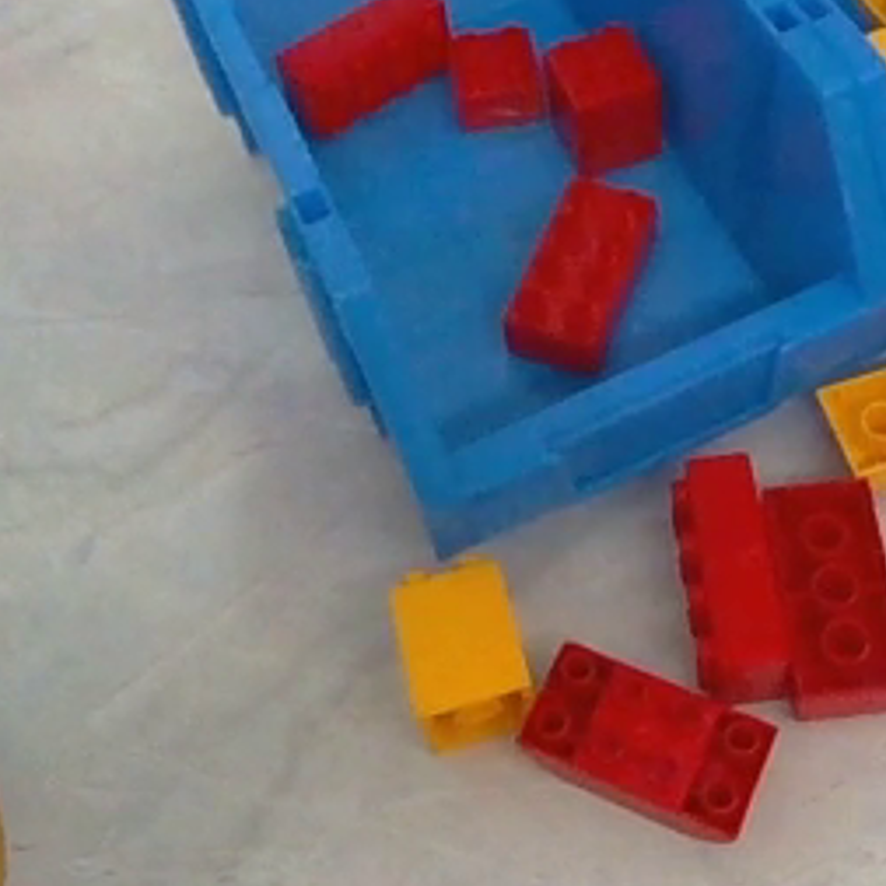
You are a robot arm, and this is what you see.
A grasp on the red lego @ [621, 733] requires a jaw opening of about 0.033 metres.
At its longest, the red lego @ [621, 733] measures roughly 0.062 metres.
